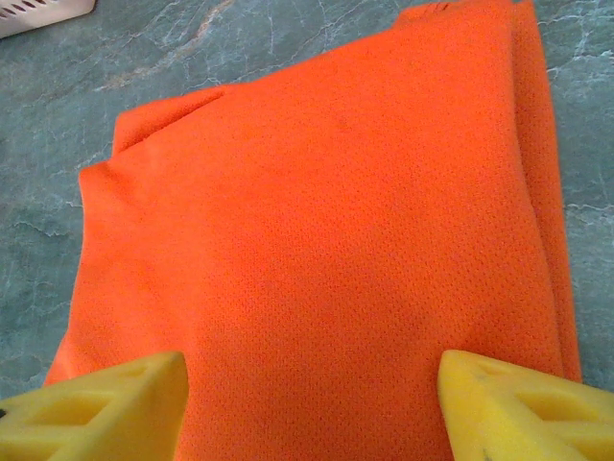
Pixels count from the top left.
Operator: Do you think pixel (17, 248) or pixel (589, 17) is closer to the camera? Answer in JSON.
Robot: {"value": "pixel (589, 17)"}
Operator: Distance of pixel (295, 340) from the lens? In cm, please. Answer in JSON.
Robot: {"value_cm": 11.2}
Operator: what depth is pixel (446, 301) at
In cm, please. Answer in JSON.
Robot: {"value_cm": 9.7}
